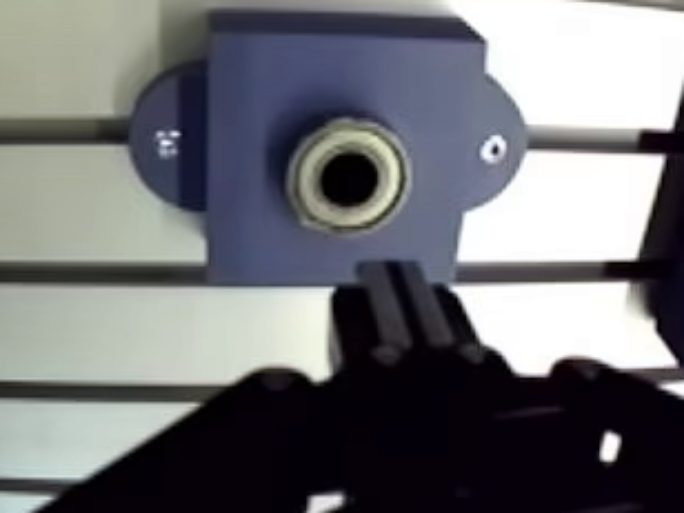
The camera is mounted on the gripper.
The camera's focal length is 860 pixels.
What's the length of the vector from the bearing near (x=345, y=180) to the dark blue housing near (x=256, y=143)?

Roughly 2.6 centimetres

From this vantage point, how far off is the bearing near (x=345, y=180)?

Roughly 23.1 centimetres

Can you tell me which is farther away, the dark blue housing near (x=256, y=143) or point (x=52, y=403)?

Point (x=52, y=403)

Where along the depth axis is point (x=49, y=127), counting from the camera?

Roughly 24.7 centimetres

